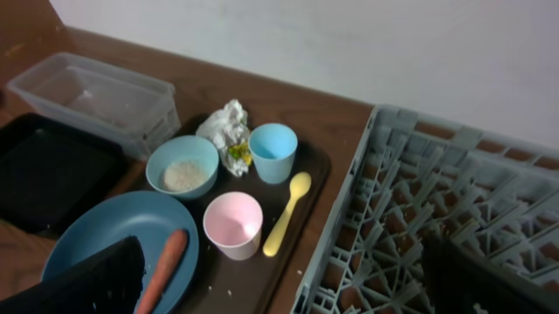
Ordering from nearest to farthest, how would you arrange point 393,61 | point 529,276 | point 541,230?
point 529,276, point 541,230, point 393,61

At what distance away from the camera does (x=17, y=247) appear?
17.27 inches

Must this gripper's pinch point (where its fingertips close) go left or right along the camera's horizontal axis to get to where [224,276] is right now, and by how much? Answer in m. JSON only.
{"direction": "left", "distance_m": 0.073}

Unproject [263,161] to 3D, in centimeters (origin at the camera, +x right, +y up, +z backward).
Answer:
(-2.0, -0.9, -43.0)

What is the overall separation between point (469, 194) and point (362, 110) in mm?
272

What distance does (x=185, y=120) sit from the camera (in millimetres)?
604

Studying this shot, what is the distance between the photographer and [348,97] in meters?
0.63

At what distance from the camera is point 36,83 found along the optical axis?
576mm

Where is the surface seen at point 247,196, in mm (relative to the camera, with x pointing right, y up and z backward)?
(-39, -56, -385)

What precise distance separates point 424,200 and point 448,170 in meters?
0.09

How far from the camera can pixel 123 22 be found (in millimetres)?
767

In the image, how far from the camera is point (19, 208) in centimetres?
47.7

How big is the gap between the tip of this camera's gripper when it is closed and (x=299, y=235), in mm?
354

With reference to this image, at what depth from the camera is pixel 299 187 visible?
48.0 centimetres

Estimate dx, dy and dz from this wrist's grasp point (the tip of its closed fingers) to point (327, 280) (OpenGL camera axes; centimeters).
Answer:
(7.1, -13.8, -29.6)

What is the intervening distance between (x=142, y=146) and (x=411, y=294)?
1.558 feet

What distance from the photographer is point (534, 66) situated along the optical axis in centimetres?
44.1

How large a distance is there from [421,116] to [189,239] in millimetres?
410

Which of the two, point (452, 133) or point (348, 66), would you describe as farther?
point (348, 66)

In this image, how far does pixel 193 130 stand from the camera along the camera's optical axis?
0.58 m

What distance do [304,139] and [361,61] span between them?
0.19 m

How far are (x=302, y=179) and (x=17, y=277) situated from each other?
45.1cm

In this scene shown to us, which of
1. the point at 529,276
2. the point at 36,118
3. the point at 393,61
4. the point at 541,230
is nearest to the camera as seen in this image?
the point at 529,276

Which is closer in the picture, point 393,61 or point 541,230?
point 541,230

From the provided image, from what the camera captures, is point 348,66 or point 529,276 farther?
point 348,66

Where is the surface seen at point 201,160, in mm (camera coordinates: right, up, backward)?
(-137, -8, -517)

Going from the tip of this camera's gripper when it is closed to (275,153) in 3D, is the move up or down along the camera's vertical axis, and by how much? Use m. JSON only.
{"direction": "up", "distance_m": 0.038}
